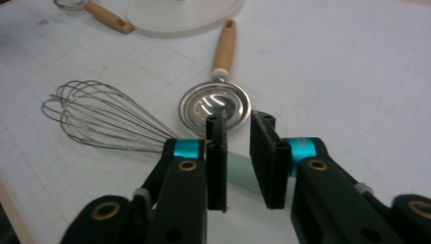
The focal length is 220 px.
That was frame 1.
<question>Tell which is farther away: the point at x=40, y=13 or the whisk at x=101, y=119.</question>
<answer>The point at x=40, y=13</answer>
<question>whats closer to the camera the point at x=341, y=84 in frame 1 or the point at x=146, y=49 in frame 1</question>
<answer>The point at x=341, y=84 in frame 1</answer>
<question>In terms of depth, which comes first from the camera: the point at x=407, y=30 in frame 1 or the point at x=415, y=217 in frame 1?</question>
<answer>The point at x=415, y=217 in frame 1</answer>
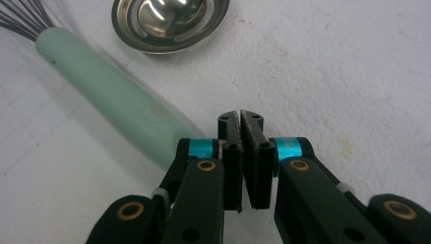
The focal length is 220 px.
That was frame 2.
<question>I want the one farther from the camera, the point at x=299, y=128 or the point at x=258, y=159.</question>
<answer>The point at x=299, y=128</answer>
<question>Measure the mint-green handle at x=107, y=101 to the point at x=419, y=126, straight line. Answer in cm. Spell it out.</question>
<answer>Sixteen centimetres</answer>
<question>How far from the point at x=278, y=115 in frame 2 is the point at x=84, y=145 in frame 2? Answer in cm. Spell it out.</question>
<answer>Eleven centimetres</answer>
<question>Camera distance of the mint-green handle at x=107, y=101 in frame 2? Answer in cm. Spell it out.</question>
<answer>Twelve centimetres</answer>
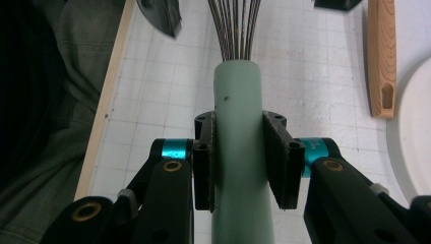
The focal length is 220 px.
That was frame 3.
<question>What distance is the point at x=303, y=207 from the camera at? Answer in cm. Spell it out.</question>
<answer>Seventeen centimetres</answer>
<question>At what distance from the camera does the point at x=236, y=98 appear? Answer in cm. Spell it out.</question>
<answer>Eight centimetres</answer>
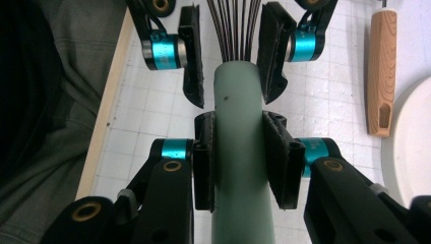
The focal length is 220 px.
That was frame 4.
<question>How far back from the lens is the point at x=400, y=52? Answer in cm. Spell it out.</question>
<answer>Twenty-three centimetres</answer>
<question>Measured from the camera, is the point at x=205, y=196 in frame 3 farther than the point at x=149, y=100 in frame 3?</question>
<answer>Nope</answer>
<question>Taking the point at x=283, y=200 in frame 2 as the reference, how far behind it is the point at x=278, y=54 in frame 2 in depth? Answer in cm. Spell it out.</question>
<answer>Six centimetres</answer>
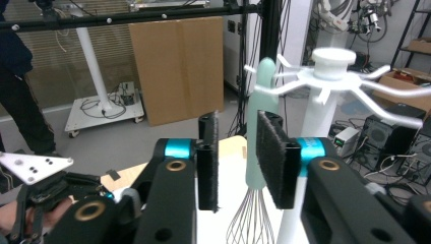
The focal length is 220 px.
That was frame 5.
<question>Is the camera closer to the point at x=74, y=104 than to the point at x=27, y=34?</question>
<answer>Nope</answer>
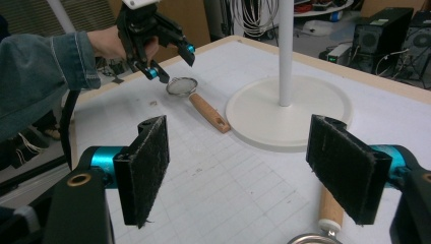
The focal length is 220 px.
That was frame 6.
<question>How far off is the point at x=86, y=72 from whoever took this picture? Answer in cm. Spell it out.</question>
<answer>Forty-one centimetres</answer>
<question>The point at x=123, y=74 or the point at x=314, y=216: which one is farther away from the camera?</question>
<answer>The point at x=123, y=74</answer>
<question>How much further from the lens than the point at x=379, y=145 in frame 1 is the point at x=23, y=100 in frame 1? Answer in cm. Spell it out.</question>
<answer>Ten centimetres</answer>
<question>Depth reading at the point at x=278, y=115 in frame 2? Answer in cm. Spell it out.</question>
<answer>Twelve centimetres</answer>
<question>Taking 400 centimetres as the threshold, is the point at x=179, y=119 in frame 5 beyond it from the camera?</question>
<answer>Nope</answer>
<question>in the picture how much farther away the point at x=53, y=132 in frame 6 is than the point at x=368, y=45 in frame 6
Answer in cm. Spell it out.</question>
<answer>Twenty-three centimetres</answer>
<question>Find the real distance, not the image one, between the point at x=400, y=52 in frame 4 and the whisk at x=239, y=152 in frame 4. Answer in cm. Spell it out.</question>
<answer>Twenty-five centimetres</answer>
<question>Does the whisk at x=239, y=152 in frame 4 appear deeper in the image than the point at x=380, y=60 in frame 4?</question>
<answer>Nope</answer>
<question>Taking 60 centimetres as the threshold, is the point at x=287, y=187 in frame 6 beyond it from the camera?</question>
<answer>Nope</answer>
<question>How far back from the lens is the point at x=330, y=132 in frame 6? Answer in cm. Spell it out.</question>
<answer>Nine centimetres</answer>
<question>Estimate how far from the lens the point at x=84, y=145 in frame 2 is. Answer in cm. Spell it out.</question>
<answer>Thirteen centimetres</answer>
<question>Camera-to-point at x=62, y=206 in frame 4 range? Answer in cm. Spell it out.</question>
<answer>Twenty-five centimetres</answer>
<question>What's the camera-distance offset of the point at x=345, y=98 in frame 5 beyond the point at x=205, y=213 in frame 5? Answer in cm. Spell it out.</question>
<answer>One hundred eighty-three centimetres</answer>
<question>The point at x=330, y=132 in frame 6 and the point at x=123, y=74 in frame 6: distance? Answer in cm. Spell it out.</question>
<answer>Two hundred thirty centimetres</answer>
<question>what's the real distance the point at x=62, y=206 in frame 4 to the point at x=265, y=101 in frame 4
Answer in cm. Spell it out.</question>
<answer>Twenty-six centimetres</answer>
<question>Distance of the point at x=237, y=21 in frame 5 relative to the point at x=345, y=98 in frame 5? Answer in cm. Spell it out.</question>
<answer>One hundred forty-one centimetres</answer>
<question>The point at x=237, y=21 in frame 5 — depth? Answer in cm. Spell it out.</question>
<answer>Two hundred two centimetres</answer>
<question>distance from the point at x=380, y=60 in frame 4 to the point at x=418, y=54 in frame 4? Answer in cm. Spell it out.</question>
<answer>Seven centimetres</answer>
